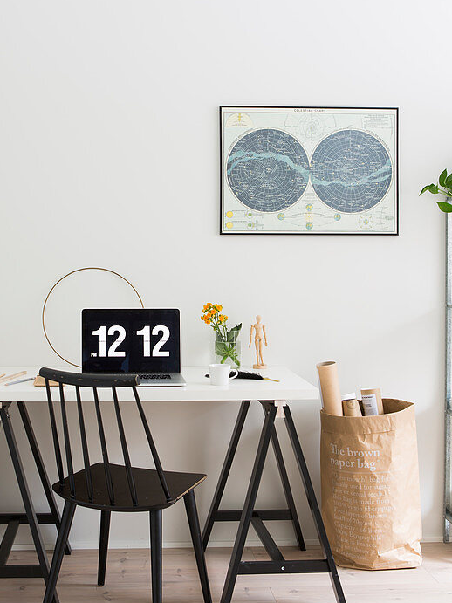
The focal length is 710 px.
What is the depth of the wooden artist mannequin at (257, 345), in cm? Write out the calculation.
Edges: (259, 315), (256, 369)
Actual span ≈ 21.0 cm
Span in the image = √((259 - 256)² + (369 - 315)²) = 54 px
Depth = focal length × actual span / span in the image = 710 × 21.0 / 54 = 276.1 cm
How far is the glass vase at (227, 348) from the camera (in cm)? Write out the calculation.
Edges: (238, 325), (237, 367)
Actual span ≈ 16.3 cm
Span in the image = √((238 - 237)² + (367 - 325)²) = 42 px
Depth = focal length × actual span / span in the image = 710 × 16.3 / 42 = 275.5 cm
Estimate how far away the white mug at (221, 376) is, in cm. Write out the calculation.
Edges: (206, 374), (237, 374)
Actual span ≈ 11.0 cm
Span in the image = 237 - 206 = 31 px
Depth = focal length × actual span / span in the image = 710 × 11.0 / 31 = 251.9 cm
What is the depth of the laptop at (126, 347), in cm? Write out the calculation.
Edges: (81, 347), (180, 347)
Actual span ≈ 35.7 cm
Span in the image = 180 - 81 = 99 px
Depth = focal length × actual span / span in the image = 710 × 35.7 / 99 = 256.0 cm
